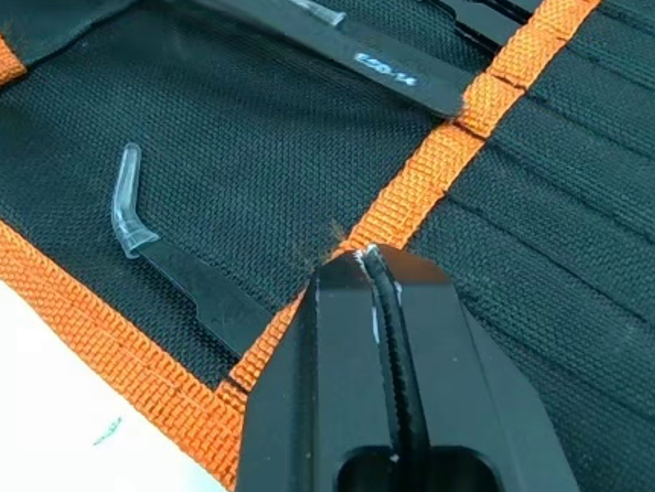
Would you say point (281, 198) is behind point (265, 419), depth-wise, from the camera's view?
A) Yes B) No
A
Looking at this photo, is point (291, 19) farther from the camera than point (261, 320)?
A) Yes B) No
A
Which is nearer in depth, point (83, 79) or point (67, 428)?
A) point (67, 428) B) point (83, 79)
A
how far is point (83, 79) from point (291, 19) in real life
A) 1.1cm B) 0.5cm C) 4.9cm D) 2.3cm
C
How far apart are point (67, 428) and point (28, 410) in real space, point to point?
0.8cm.
